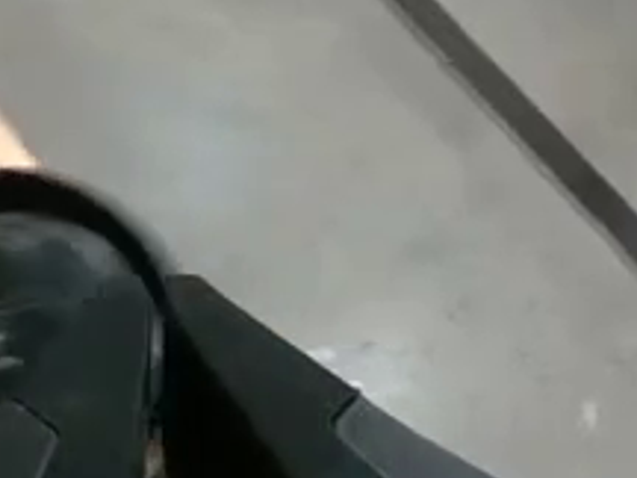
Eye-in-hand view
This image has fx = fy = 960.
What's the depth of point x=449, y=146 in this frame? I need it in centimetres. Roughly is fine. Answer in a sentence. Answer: In camera coordinates, point x=449, y=146 has a depth of 157 centimetres.
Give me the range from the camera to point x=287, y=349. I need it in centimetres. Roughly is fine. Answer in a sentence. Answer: Relative to the camera, point x=287, y=349 sits at a depth of 9 centimetres.
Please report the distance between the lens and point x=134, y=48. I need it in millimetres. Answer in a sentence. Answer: From where the picture was taken, point x=134, y=48 is about 1420 millimetres away.
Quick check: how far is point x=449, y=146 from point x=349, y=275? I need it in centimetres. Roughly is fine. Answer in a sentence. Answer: The direct distance between point x=449, y=146 and point x=349, y=275 works out to 30 centimetres.
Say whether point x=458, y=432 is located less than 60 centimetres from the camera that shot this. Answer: no
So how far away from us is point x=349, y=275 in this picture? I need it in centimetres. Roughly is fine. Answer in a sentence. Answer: The z-distance from the camera to point x=349, y=275 is 140 centimetres.
